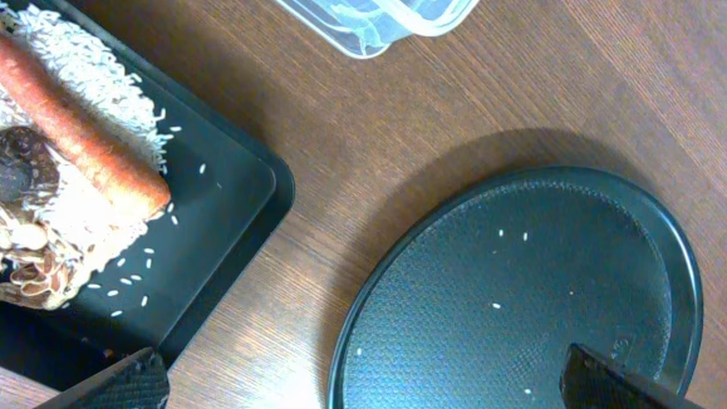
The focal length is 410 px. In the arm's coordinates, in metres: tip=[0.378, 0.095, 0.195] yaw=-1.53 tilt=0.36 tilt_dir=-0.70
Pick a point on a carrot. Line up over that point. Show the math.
Carrot: pixel (73, 117)
Spot straight below the gripper: (295, 218)
Offset right in the picture ~ -0.120 m
Offset up in the picture ~ 0.066 m
Picture right, in the arm's axes = (cos(yaw), sin(yaw)) = (cos(-1.53), sin(-1.53)) = (0.041, -0.999)
Picture up, in the arm's axes = (-sin(yaw), cos(yaw)) = (0.999, 0.041)
Move = offset right * picture right + offset up * picture up = -0.120 * (0.041, -0.999) + 0.066 * (0.999, 0.041) = (0.061, 0.123) m
New position = tip + move = (0.378, 0.095) + (0.061, 0.123) = (0.439, 0.218) m
Distance to move = sqrt(0.061**2 + 0.123**2) = 0.137 m
Lined up to begin with (within 0.02 m)? 0.137 >= 0.02, so no
